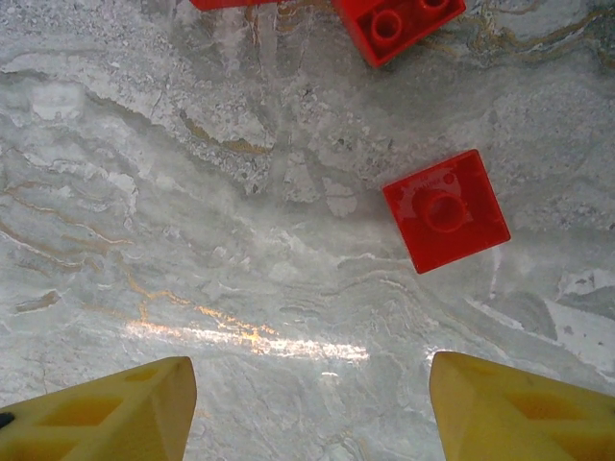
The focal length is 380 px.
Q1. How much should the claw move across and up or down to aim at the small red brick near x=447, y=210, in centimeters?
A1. right by 4.4; up by 2.6

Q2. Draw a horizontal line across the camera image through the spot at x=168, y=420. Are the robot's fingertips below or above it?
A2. above

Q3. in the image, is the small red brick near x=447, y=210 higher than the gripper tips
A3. yes

